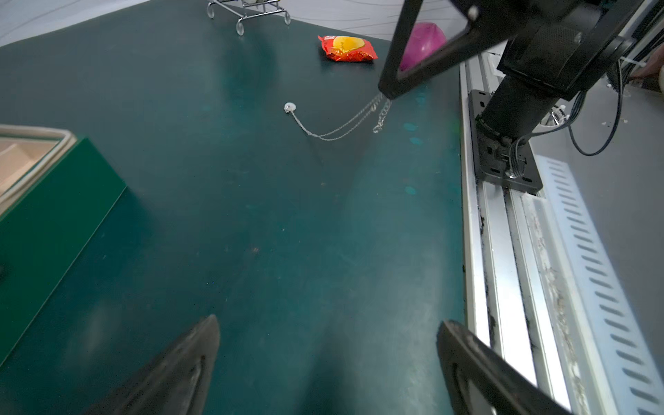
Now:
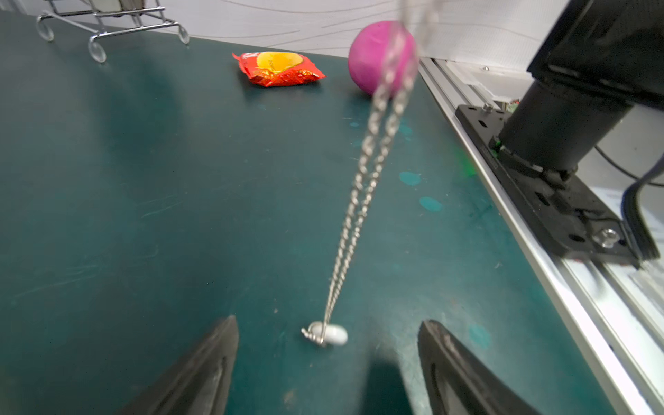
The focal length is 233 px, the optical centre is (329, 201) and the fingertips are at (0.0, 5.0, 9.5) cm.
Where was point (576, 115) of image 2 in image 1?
[522, 99]
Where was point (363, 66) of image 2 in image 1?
[402, 54]
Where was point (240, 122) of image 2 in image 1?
[313, 84]
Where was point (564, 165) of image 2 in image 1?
[516, 134]
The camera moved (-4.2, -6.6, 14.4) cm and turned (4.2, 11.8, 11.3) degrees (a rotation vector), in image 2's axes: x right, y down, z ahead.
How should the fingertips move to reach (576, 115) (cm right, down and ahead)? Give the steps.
Same point in image 1: (522, 99)
Lens distortion: small
Without the rotation = (522, 99) rotated by (-4.2, -11.8, -11.3) degrees = (430, 104)
Parallax in x = 430 - 576 = -146 px
Pixels from centre = 430 - 329 = 101 px
Depth = (focal length * move right - pixels from centre * move ahead) / parallax = (233 * (-4.2) - 101 * 14.4) / (-146) = (-978.6 - 1454.4) / (-146) = -2433 / (-146) = 16.7 cm
Right of the camera ~ 17.9 cm
Down from the camera ~ -5.8 cm
Offset = (right, down, depth) - fingertips = (17.9, -5.8, 16.7) - (0.0, 5.0, 9.5) = (17.9, -10.8, 7.2) cm
Would closing now pinch that exact spot? no
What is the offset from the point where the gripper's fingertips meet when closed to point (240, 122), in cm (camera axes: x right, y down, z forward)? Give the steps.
Same point in image 1: (313, 84)
Lens distortion: small, but non-square pixels can throw off triangulation
Estimated depth ~ 22.7 cm
Right of the camera ~ -8.6 cm
Down from the camera ~ -7.3 cm
Offset = (right, down, depth) - fingertips = (-8.6, -7.3, 22.7) - (0.0, 5.0, 9.5) = (-8.6, -12.3, 13.2) cm
Would closing now pinch that exact spot? no
